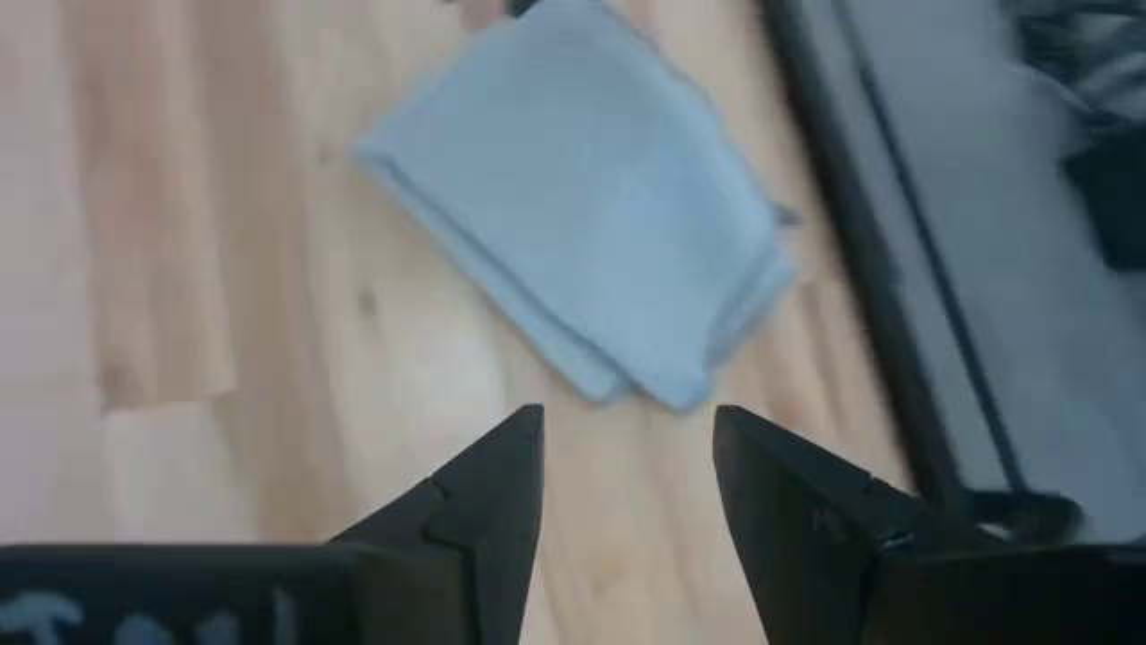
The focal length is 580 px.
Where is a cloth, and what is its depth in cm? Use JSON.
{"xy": [555, 158], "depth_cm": 32.1}
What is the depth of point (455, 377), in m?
0.27
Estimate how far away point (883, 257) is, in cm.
37.6
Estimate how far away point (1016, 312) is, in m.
1.86
